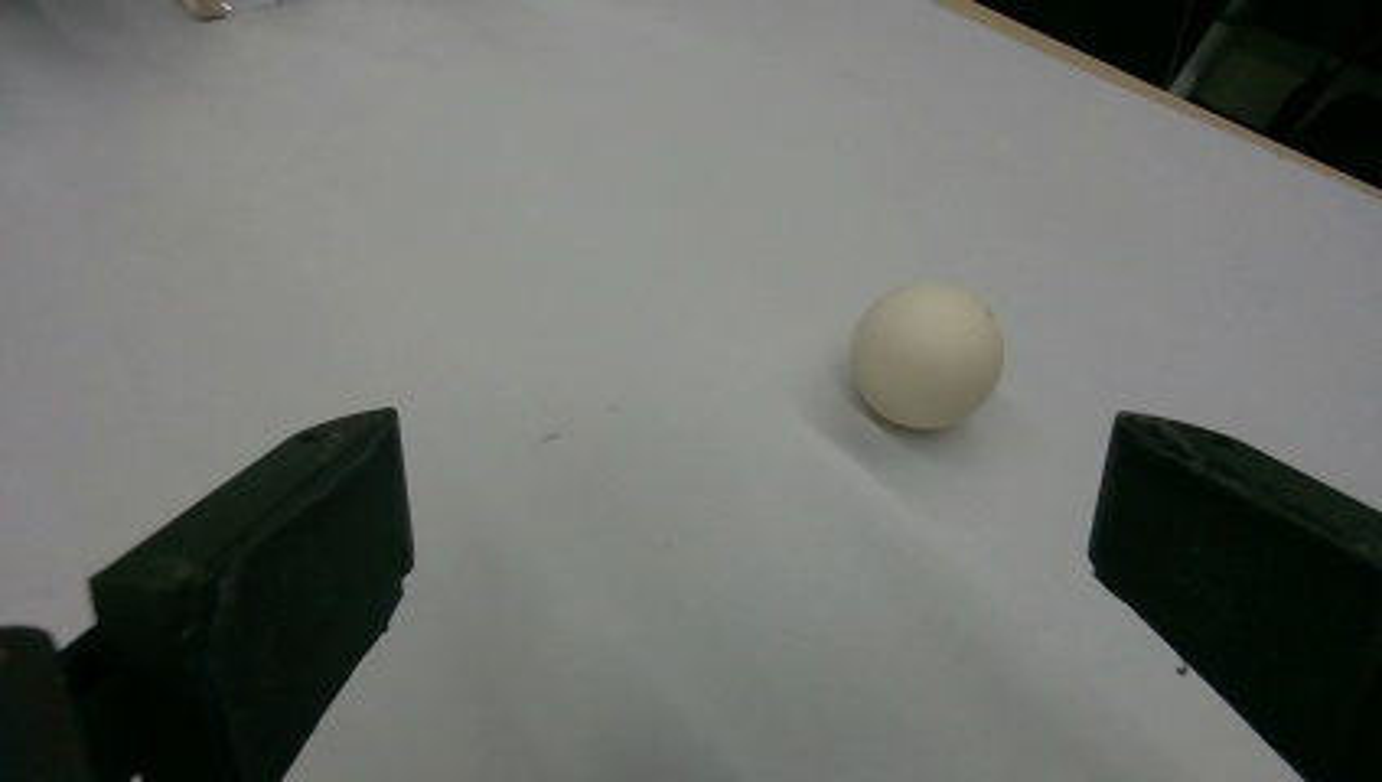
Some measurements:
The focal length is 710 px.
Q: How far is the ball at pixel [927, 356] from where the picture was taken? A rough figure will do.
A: 0.18 m
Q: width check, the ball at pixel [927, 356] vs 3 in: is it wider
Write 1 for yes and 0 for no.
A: 0
